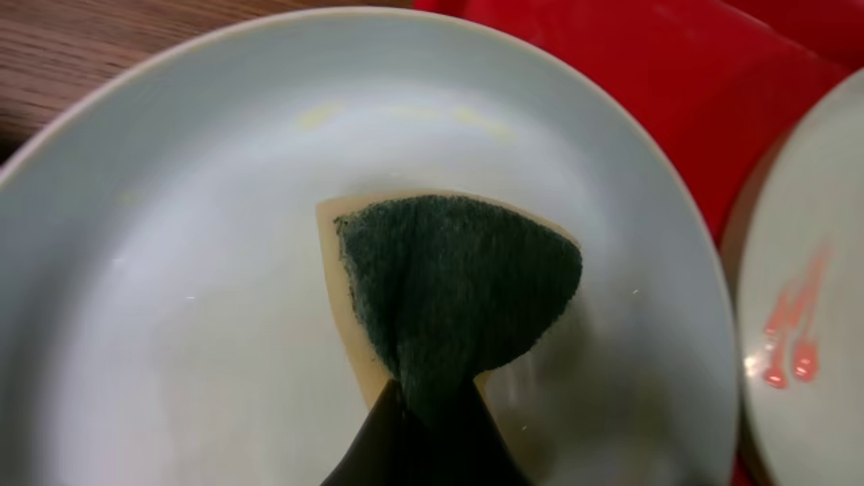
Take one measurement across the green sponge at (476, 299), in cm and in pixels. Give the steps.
Real size ≈ 4.6 cm
Edges: (416, 197), (511, 359)
Size in the image = √((511 − 416)² + (359 − 197)²) = 188 px
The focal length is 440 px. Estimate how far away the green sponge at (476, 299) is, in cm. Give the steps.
Depth = focal length × real size ÷ size in the image = 440 × 4.6 ÷ 188 = 10.8 cm
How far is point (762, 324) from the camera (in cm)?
14.8
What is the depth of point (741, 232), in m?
0.143
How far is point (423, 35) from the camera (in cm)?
11.8
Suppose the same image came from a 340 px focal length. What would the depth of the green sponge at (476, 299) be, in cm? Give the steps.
Depth = focal length × real size ÷ size in the image = 340 × 4.6 ÷ 188 = 8.3 cm
